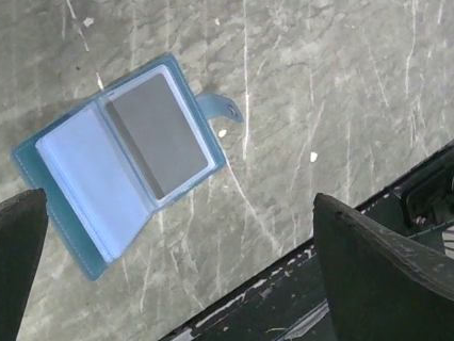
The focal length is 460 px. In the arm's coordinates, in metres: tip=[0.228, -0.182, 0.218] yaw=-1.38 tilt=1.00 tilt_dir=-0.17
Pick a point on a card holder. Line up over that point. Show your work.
Card holder: pixel (120, 156)
Going straight down, the gripper lands at: (61, 178)
Gap right in the picture ≈ 0.049 m
Gap up in the picture ≈ 0.015 m
Picture right, in the arm's axes = (cos(yaw), sin(yaw)) = (cos(-1.38), sin(-1.38)) = (0.190, -0.982)
Picture up, in the arm's axes = (-sin(yaw), cos(yaw)) = (0.982, 0.190)
Move = gap right * picture right + gap up * picture up = 0.049 * (0.190, -0.982) + 0.015 * (0.982, 0.190) = (0.024, -0.045) m
Target = tip + move = (0.228, -0.182) + (0.024, -0.045) = (0.252, -0.227) m
Length of the move = sqrt(0.024^2 + (-0.045)^2) = 0.051 m
Lined up to begin with (within 0.02 m)? 0.051 >= 0.02, so no
